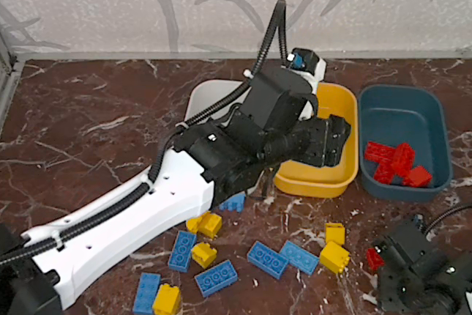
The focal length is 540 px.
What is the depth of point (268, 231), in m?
0.960
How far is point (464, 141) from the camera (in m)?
1.087
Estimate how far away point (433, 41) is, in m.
1.255
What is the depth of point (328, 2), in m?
1.168
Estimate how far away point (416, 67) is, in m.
1.215
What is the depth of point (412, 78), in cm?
119.8
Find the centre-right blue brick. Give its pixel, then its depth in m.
(292, 253), 0.930 m
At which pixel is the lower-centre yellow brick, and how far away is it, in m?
(334, 255), 0.903 m
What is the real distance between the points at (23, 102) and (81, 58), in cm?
16.4
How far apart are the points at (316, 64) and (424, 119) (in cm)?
49.9
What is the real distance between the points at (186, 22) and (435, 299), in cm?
78.9
